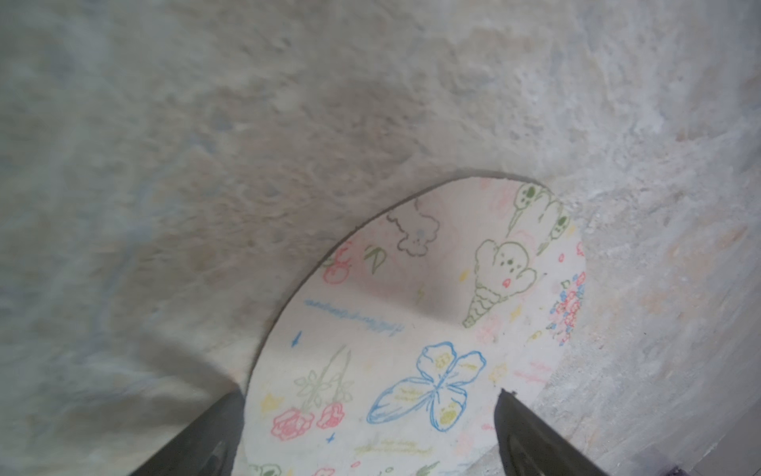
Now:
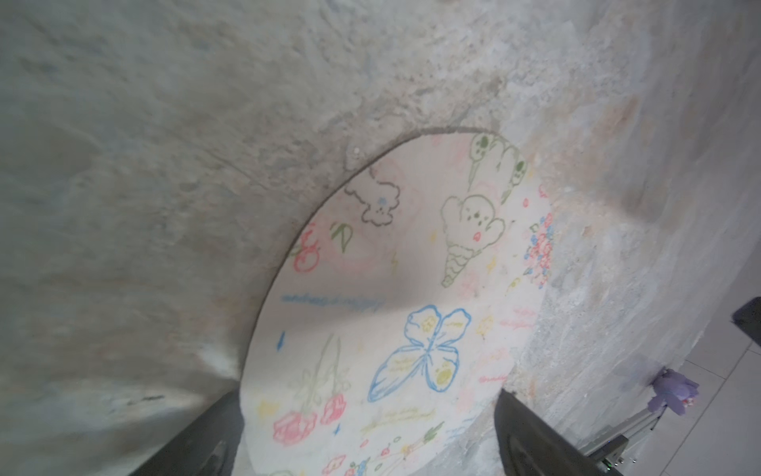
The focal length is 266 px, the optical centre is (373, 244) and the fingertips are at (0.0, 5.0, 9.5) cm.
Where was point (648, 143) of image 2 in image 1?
[730, 248]
